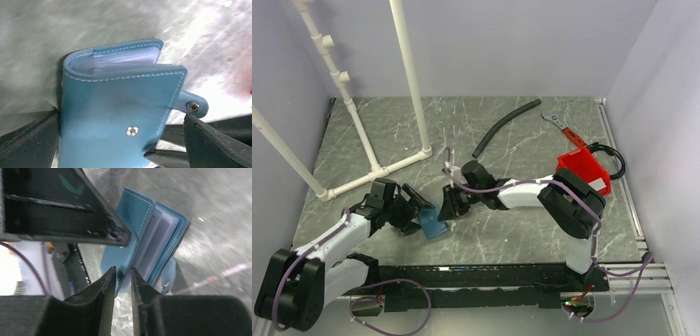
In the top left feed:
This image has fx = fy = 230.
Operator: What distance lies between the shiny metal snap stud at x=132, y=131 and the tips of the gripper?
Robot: 0.015 meters.
